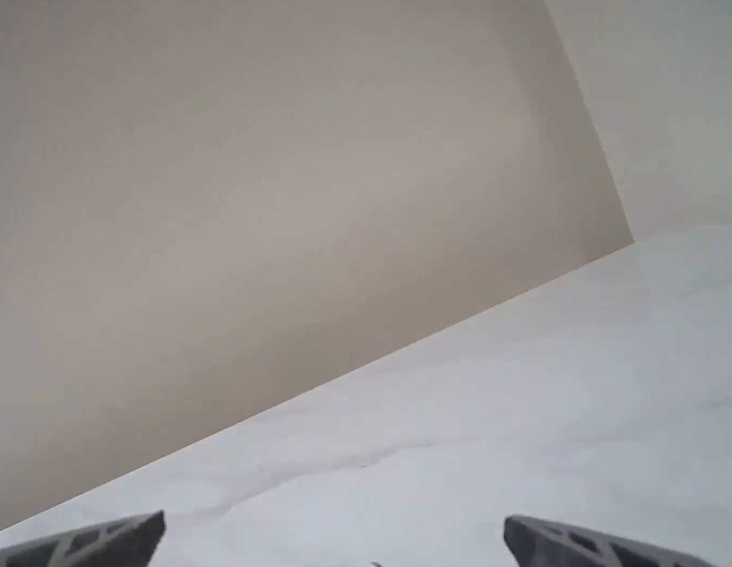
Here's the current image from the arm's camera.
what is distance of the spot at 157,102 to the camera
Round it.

88 centimetres

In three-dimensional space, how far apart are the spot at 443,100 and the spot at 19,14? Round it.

74 centimetres

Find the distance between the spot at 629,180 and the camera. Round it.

95 centimetres

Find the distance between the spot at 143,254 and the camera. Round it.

89 centimetres

